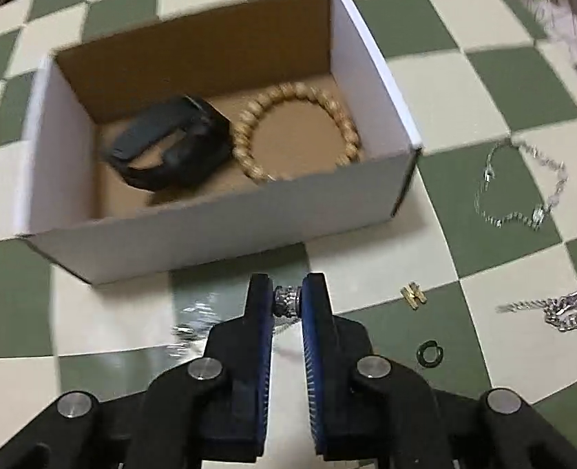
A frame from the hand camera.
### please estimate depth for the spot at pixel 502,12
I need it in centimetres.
28.2 centimetres

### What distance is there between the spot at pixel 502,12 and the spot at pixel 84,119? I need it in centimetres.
33.1 centimetres

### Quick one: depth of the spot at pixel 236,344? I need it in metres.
0.088 metres

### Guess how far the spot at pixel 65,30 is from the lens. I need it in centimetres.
29.8 centimetres

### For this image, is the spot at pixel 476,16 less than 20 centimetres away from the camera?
No

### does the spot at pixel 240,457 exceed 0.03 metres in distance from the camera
Yes

